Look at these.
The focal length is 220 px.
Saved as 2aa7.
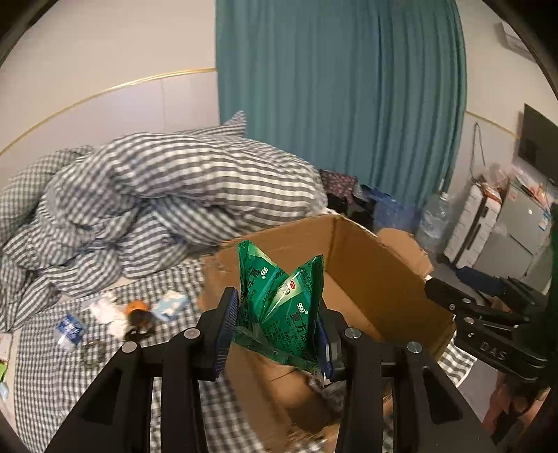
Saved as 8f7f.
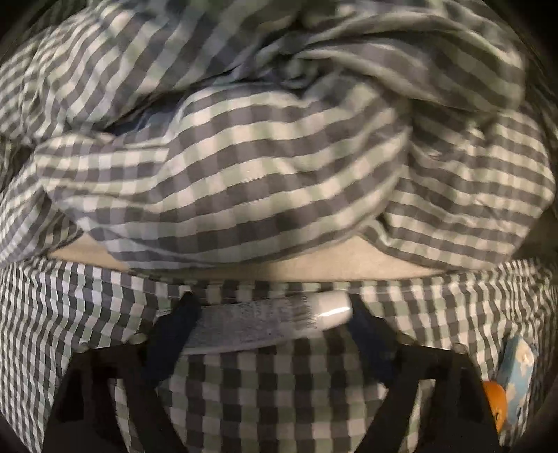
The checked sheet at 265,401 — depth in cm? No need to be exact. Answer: 8 centimetres
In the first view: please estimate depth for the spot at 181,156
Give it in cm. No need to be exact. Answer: 31 centimetres
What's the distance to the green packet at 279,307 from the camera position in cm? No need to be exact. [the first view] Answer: 11 centimetres
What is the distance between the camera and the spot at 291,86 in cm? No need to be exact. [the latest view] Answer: 8 centimetres
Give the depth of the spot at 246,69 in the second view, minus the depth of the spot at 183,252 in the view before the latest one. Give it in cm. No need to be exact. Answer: -41 centimetres
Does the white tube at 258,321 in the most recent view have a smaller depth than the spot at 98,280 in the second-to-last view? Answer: Yes
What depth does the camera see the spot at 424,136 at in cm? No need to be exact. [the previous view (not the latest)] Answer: 143 centimetres
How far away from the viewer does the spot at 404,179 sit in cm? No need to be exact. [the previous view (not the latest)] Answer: 182 centimetres
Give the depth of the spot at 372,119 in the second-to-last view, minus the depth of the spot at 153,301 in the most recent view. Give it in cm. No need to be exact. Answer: 166 centimetres
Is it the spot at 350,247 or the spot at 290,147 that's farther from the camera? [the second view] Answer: The spot at 350,247
